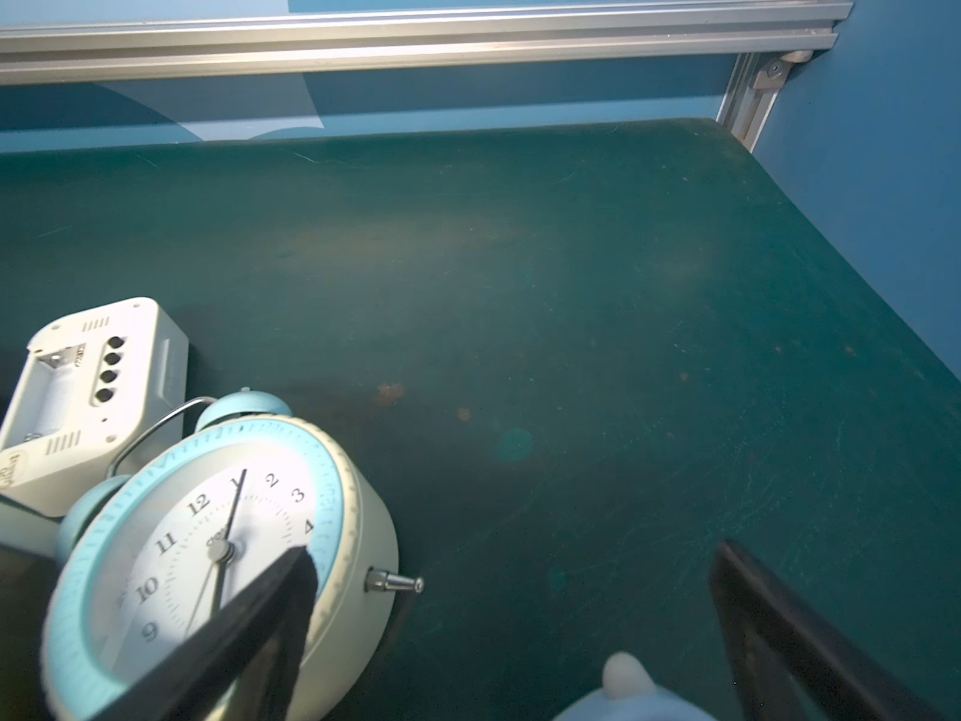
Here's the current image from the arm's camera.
The gap between the jaw tips and the blue clock at (x=204, y=552) is about nine centimetres.
